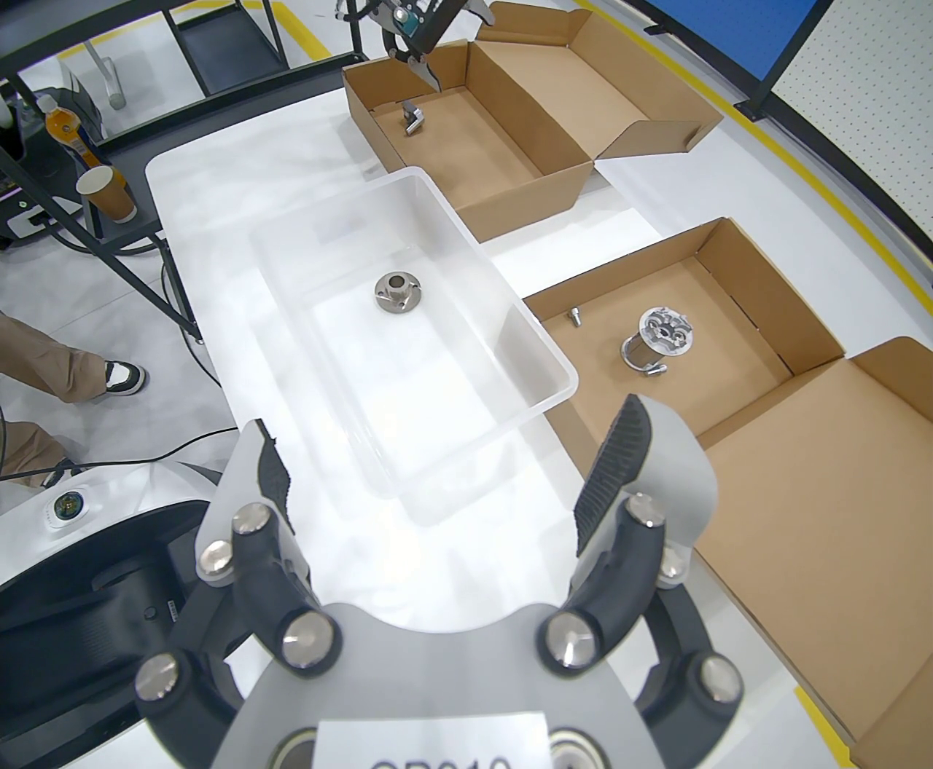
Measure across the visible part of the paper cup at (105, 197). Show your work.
True size ≈ 7.5 cm
Endpoints: (95, 207), (125, 181)
Apparent size = √((125 − 95)² + (207 − 181)²) = 40 px
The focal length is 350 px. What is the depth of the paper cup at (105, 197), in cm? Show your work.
Depth = focal length × true size / apparent size = 350 × 7.5 / 40 = 65.6 cm
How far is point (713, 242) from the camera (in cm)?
44.7
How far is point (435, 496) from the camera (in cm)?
34.8
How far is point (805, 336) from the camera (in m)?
0.392
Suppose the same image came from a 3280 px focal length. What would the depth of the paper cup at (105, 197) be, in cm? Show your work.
Depth = focal length × true size / apparent size = 3280 × 7.5 / 40 = 615.0 cm
